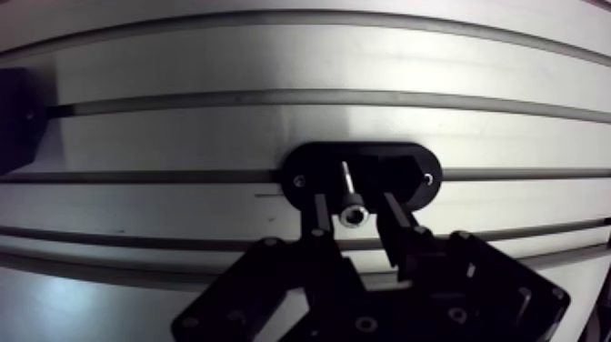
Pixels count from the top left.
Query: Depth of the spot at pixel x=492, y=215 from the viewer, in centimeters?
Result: The distance from the camera to the spot at pixel x=492, y=215 is 23.2 cm.
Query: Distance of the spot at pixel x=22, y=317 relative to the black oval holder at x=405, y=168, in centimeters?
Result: The distance of the black oval holder at x=405, y=168 from the spot at pixel x=22, y=317 is about 37.9 cm.
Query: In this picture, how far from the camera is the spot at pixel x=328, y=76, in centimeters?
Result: The spot at pixel x=328, y=76 is at a depth of 20.5 cm.
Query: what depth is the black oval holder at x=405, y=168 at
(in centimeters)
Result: The estimated depth of the black oval holder at x=405, y=168 from the camera is 21.1 cm.
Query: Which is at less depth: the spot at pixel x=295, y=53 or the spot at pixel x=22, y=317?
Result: Comparing how far the spot at pixel x=295, y=53 and the spot at pixel x=22, y=317 are from the camera, the nearer is the spot at pixel x=295, y=53.
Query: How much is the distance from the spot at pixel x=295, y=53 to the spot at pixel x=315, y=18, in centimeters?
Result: The spot at pixel x=315, y=18 lies at a distance from the spot at pixel x=295, y=53 of about 2.6 cm.
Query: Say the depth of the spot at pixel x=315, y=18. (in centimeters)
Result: The range from the camera to the spot at pixel x=315, y=18 is 20.0 cm.
